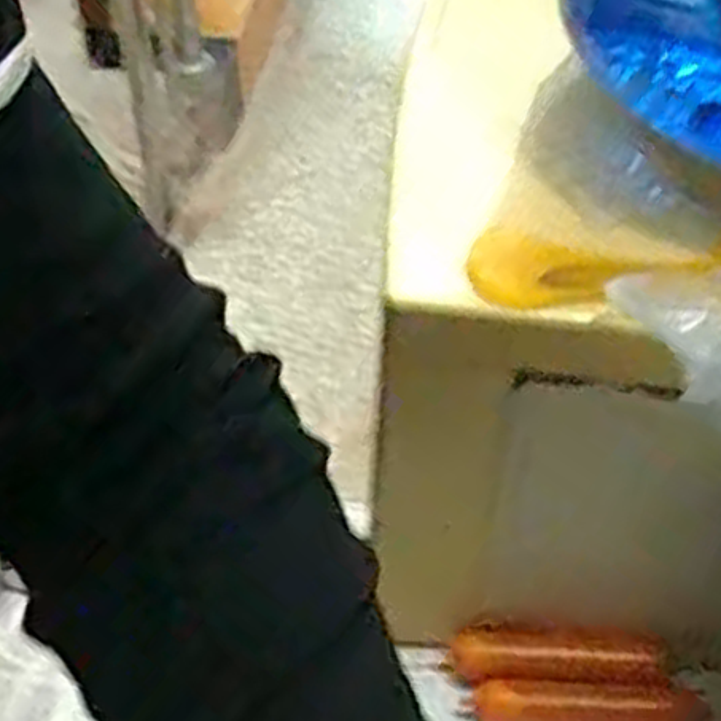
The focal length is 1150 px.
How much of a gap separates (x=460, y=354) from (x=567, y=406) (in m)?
0.056

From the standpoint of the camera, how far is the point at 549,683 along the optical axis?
1.828 ft

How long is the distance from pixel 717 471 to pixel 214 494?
218 millimetres

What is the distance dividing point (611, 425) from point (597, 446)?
0.016m

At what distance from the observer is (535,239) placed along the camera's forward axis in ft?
1.470

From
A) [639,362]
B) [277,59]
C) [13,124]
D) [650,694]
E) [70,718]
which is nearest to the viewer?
[13,124]

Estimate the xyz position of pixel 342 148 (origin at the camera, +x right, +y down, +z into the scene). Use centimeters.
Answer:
(-3.9, -48.1, 260.1)

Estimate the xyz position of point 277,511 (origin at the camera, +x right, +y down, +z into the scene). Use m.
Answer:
(-0.023, 0.043, 0.331)

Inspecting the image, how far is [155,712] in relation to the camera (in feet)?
1.087

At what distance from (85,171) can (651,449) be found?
0.261 meters

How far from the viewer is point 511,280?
0.436 metres

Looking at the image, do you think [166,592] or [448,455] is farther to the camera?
[448,455]

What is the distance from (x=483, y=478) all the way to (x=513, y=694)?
111mm

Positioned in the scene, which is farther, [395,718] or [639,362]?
[639,362]

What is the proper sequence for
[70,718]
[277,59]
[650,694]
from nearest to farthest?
[650,694] < [70,718] < [277,59]

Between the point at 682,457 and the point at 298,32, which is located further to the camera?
the point at 298,32

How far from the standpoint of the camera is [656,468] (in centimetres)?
47.2

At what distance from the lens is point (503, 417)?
0.520 m

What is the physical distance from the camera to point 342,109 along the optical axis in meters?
2.623

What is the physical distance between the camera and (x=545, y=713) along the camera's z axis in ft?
1.830

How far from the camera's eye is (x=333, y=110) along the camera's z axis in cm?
261.9

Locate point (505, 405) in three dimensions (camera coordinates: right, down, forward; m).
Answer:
(0.066, 0.020, 0.515)
